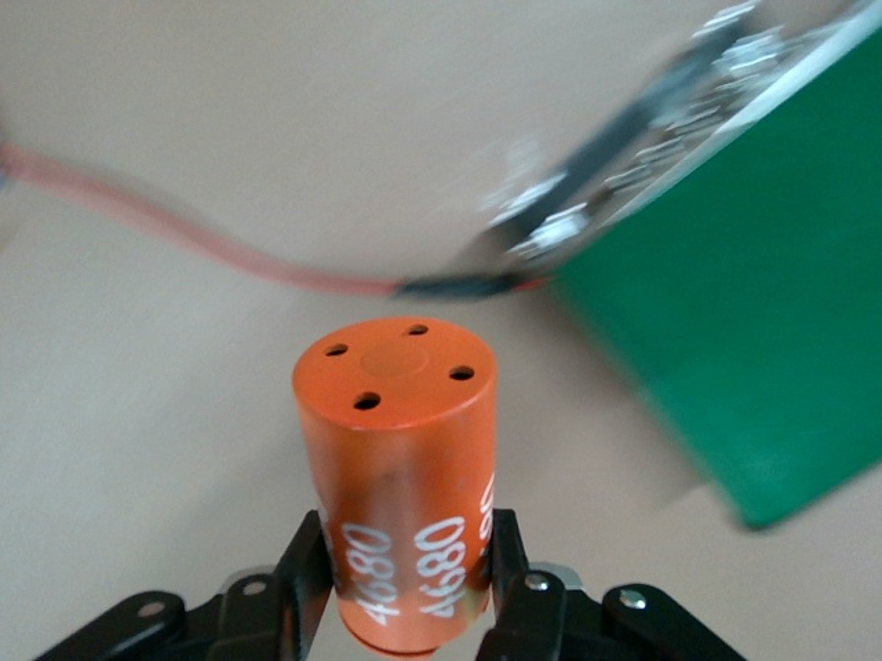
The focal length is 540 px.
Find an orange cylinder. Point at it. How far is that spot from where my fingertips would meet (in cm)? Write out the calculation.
Where the fingertips would meet: at (411, 538), depth: about 16.4 cm
Orange cylinder: at (393, 393), depth: about 11.2 cm
Forward = object depth - fingertip depth = 11.2 - 16.4 = -5.2 cm
Right of the fingertips: about -0.1 cm
Down from the fingertips: about -5.0 cm
Total distance = sqrt(forward^2 + right^2 + down^2) = sqrt((-5.2)^2 + (-0.1)^2 + (-5.0)^2) = 7.2 cm
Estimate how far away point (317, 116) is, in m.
0.242
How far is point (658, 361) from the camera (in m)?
0.208
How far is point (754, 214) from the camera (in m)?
0.187
